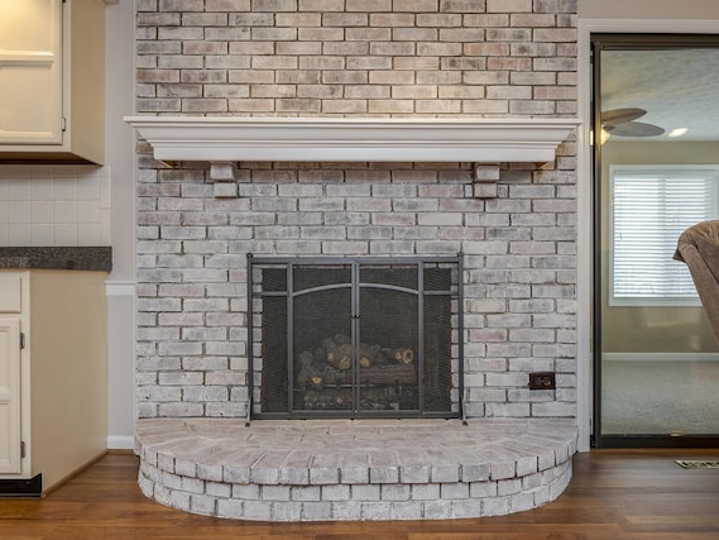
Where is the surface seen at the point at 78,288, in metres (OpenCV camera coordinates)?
(-1.14, 0.08, 2.53)

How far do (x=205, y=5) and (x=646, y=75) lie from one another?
2.01 meters

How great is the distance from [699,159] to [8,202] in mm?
3143

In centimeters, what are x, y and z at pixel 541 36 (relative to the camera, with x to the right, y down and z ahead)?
(80, -103, 269)

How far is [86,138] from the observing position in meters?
2.60

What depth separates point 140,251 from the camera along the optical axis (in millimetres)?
2681

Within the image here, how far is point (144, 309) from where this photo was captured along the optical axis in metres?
2.68

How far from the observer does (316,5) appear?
2.68 m

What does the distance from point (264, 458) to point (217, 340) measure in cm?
72

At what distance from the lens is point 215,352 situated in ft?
8.82

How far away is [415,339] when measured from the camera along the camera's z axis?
8.61 ft

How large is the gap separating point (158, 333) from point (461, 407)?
1.35 meters

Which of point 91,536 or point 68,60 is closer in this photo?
point 91,536

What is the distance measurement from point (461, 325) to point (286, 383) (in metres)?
0.79

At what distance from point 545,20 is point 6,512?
2844 mm

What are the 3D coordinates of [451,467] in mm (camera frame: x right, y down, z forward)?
(308, 657, 2046)

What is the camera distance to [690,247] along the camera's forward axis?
2.00m

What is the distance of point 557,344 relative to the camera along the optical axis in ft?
8.82

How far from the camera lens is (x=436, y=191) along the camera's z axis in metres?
2.68
